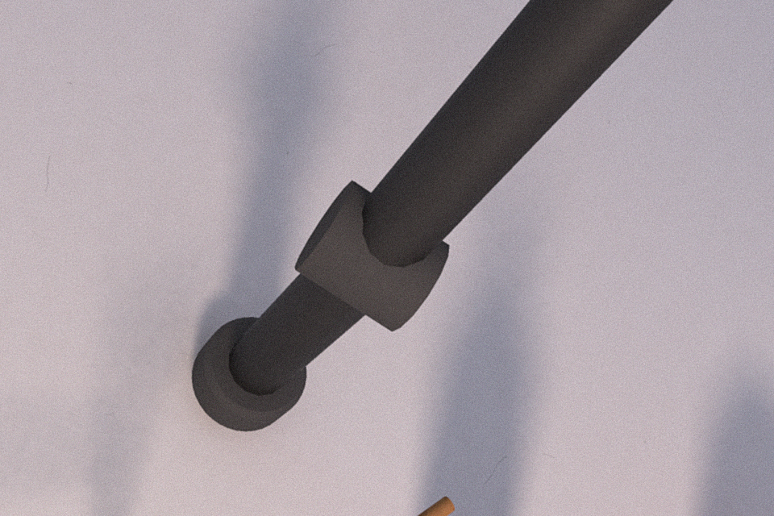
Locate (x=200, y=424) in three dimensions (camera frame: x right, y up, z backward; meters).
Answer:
(-0.121, -0.108, -0.577)

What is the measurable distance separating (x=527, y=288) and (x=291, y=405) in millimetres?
273

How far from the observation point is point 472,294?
2.409 ft

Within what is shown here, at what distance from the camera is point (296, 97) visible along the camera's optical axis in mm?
738

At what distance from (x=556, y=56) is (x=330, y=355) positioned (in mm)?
357

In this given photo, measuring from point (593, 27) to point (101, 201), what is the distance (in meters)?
0.40

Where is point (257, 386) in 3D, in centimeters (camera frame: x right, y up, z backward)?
(-8.1, -8.0, -55.5)

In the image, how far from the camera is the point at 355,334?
663 millimetres

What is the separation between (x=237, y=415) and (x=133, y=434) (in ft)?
0.21

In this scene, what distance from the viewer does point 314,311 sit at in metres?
0.47

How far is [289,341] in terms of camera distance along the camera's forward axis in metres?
0.50

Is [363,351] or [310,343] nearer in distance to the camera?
[310,343]

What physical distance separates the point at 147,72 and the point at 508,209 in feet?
1.08

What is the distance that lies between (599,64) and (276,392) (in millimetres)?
322

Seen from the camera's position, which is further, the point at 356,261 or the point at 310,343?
the point at 310,343

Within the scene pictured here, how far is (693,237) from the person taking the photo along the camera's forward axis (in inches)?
35.66

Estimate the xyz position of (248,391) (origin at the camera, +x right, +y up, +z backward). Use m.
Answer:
(-0.088, -0.085, -0.563)

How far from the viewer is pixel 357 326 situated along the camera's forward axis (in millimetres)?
667

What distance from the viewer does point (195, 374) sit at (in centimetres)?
57.7

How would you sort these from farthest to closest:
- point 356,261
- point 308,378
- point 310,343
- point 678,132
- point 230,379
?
1. point 678,132
2. point 308,378
3. point 230,379
4. point 310,343
5. point 356,261

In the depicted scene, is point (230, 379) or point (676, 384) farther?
point (676, 384)

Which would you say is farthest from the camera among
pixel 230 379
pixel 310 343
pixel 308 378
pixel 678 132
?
pixel 678 132

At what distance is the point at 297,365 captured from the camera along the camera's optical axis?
52.5cm
